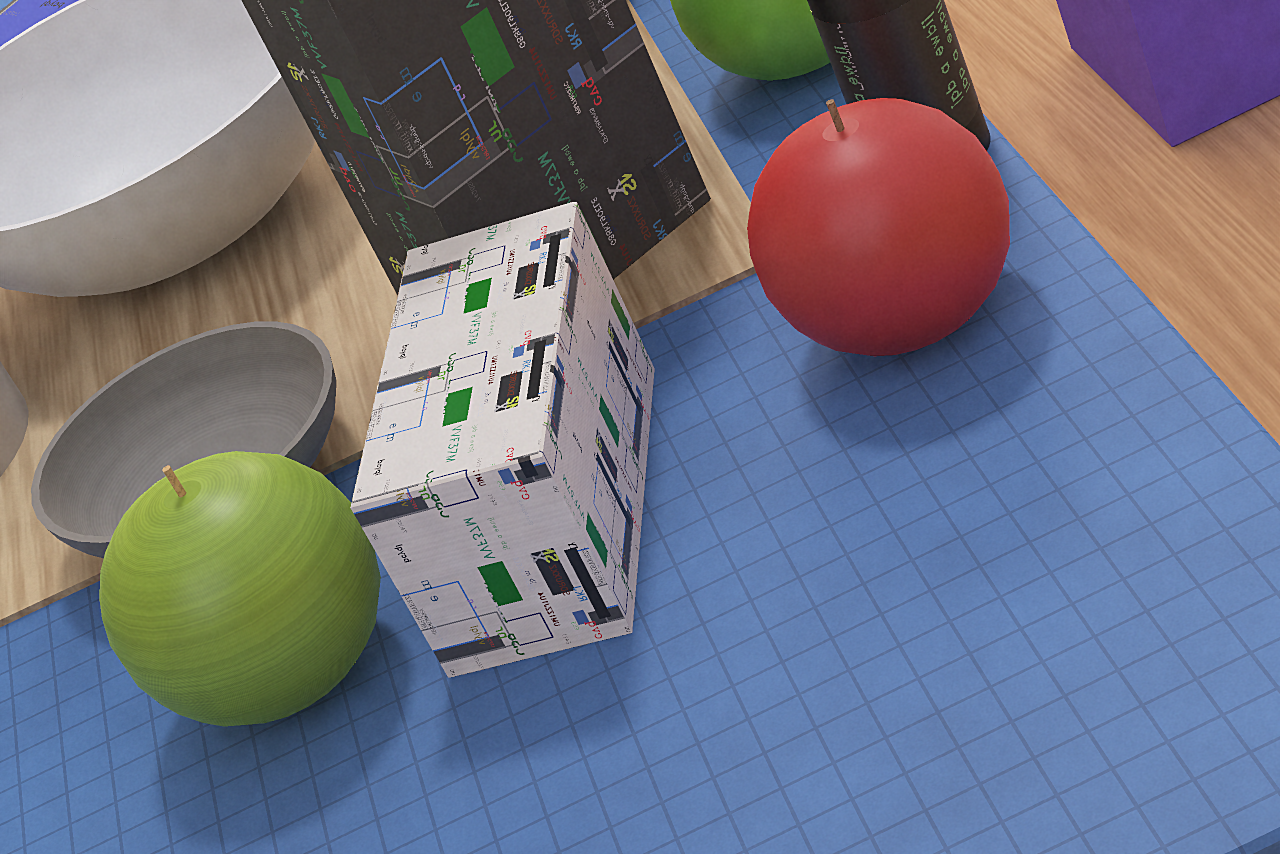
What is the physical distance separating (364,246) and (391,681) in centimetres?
25.4

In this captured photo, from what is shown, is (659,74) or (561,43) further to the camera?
(659,74)

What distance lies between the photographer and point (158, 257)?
0.966 m

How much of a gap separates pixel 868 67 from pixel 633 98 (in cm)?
8.4

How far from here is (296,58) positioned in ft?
2.767

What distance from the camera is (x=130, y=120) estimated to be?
109.5cm

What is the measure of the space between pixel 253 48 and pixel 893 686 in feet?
1.662

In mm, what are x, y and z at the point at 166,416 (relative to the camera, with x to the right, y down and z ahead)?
(-167, -4, 908)

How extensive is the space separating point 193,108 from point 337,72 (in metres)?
0.283

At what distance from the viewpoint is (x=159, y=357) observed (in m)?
0.907

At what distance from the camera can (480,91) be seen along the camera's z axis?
0.835 metres

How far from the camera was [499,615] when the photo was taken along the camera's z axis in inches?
29.24

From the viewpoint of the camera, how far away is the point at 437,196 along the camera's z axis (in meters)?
0.836

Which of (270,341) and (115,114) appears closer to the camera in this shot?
(270,341)

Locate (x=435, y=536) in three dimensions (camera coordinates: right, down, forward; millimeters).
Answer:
(-58, 31, 725)

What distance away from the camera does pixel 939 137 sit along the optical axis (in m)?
0.765

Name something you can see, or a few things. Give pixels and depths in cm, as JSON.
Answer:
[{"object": "bowl", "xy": [122, 122], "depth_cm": 109.4}]

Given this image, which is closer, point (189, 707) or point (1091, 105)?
point (189, 707)
